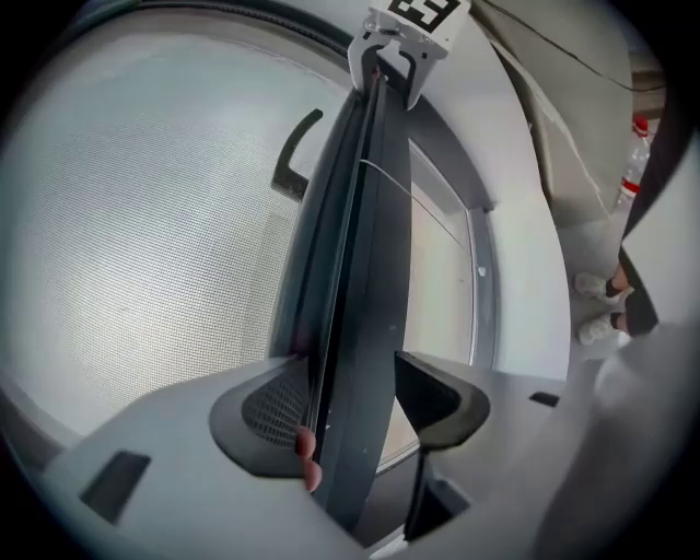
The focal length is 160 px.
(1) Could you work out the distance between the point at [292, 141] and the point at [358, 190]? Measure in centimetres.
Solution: 10.5 cm.
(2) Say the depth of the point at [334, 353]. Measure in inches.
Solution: 4.6 in.
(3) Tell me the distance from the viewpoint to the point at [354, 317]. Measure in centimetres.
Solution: 13.0 cm.
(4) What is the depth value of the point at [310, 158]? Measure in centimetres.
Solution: 17.0 cm.
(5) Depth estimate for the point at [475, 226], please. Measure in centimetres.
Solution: 61.1 cm.
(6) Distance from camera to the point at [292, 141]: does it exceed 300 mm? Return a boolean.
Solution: False
